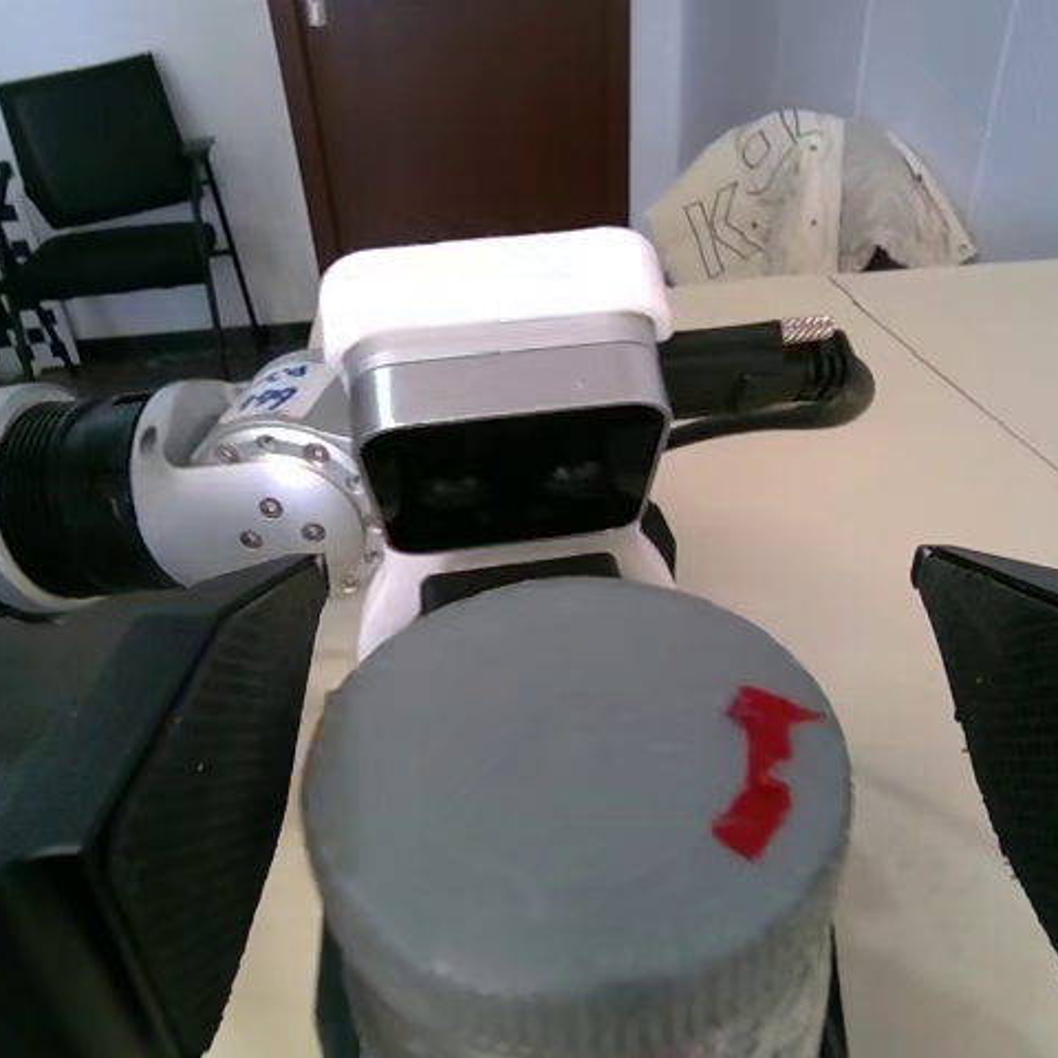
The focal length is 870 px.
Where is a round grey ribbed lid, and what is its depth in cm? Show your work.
Position in the image: (523, 770)
Opposite edges: (305, 815), (847, 815)
Size in pixels = 847 - 305 = 542 px
True size ≈ 4.5 cm
Depth = focal length * true size / size in pixels = 870 * 4.5 / 542 = 7.2 cm
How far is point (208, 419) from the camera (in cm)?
23.5
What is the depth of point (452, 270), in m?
0.114
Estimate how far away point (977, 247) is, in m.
1.142
